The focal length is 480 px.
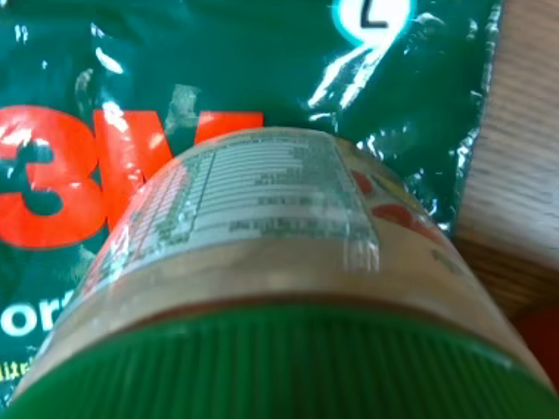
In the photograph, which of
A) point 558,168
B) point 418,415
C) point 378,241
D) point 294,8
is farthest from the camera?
point 558,168

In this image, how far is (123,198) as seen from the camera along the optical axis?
0.10 meters

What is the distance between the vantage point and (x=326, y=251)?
0.212 feet

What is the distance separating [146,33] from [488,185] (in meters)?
0.09

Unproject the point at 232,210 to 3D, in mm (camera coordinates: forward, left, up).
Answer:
(74, 7, 0)

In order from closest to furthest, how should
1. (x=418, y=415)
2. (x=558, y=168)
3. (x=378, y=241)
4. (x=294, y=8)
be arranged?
(x=418, y=415) < (x=378, y=241) < (x=294, y=8) < (x=558, y=168)

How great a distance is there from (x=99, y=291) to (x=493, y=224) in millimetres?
95

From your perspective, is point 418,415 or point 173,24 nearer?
point 418,415

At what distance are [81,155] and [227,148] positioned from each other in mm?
32

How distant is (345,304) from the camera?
0.06 m

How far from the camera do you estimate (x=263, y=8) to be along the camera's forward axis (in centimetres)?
9.4

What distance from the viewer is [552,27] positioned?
0.343 ft

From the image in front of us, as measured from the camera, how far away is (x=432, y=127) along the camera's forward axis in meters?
0.10

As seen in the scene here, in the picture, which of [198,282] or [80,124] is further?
[80,124]

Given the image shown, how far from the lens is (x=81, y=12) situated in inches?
3.67

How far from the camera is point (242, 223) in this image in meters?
0.07

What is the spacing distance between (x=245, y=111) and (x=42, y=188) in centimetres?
4.7

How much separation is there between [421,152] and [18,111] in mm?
86

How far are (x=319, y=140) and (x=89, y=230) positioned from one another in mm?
55

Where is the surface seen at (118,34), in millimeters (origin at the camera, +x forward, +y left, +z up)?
(95, 31, 34)

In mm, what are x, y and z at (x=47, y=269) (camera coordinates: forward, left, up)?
(110, 53, -14)

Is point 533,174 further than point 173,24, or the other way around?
point 533,174

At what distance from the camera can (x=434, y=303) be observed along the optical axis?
0.06 meters
